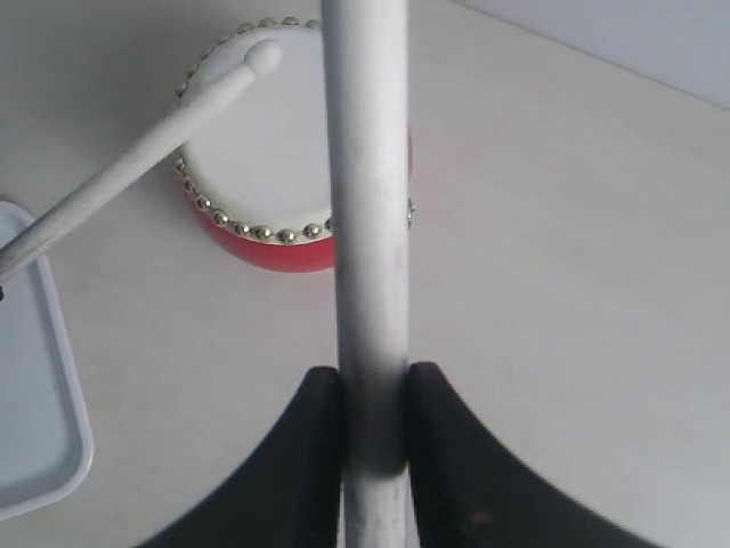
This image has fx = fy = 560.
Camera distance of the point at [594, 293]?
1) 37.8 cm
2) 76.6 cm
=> 1
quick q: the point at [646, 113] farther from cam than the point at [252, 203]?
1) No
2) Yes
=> 2
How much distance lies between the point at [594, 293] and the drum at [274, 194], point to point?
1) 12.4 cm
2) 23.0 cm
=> 2
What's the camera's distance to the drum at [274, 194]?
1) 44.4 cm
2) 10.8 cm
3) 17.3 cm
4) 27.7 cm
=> 4
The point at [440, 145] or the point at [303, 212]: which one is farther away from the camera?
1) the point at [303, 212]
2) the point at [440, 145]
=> 2
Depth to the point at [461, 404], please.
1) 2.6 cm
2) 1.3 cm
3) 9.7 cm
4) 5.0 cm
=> 3
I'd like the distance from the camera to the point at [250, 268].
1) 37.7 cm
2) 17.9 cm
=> 1
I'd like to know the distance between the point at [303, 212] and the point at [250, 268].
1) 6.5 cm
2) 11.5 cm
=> 2
